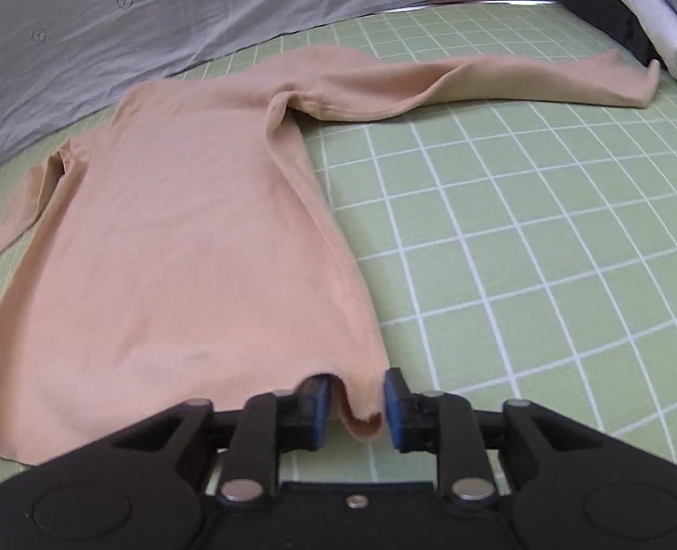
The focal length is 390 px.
The point at (x=310, y=366) sits 7 in from the camera.
The point at (x=271, y=375) sits 7 in from the camera.
The offset in depth of the point at (x=243, y=95) relative to the point at (x=450, y=166) is 4 in.
The depth of the point at (x=506, y=421) is 3 in.
The point at (x=262, y=186) lies at roughly 11 in from the camera.
